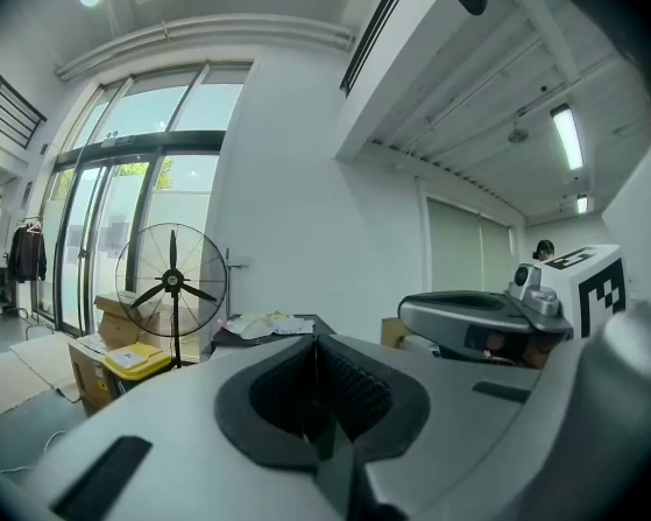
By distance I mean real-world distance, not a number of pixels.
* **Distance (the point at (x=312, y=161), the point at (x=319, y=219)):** 0.63 metres
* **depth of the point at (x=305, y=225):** 1.57 metres
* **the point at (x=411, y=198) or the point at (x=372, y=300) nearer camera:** the point at (x=372, y=300)
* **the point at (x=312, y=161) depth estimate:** 1.63 metres
